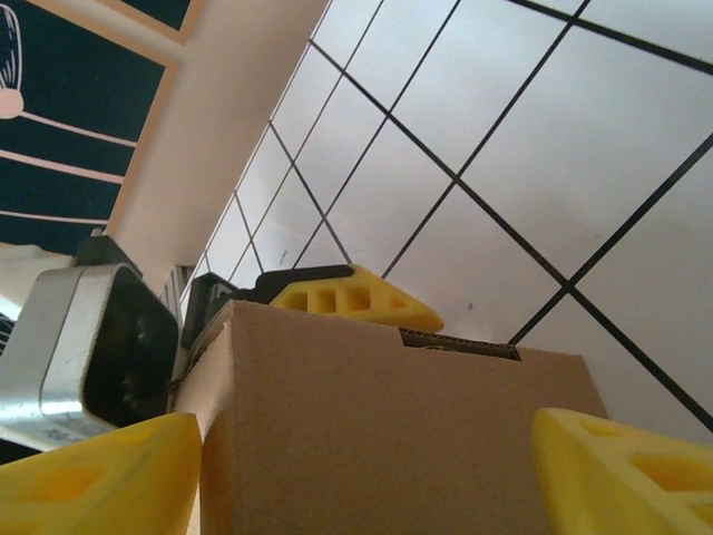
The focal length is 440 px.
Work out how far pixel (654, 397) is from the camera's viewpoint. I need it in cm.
about 17 cm
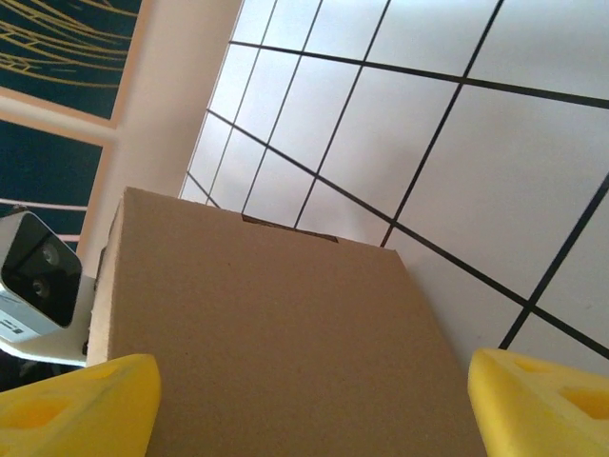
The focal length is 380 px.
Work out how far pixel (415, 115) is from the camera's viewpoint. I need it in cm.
about 26 cm
